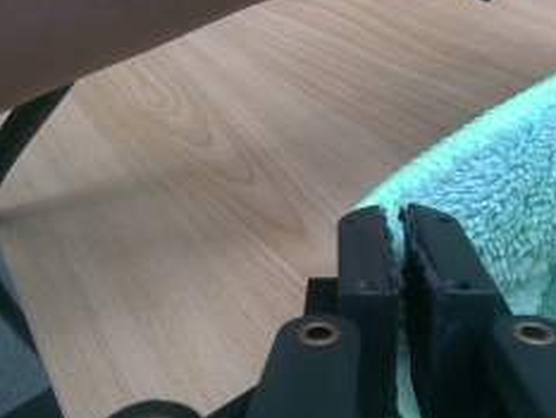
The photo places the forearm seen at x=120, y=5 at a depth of 15.3 centimeters.
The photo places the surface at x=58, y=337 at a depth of 19.6 centimeters.
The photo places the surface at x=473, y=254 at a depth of 8.0 centimeters.
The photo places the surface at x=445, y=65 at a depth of 25.3 centimeters.
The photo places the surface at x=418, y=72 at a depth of 25.4 centimeters.
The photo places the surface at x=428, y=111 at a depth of 23.2 centimeters.
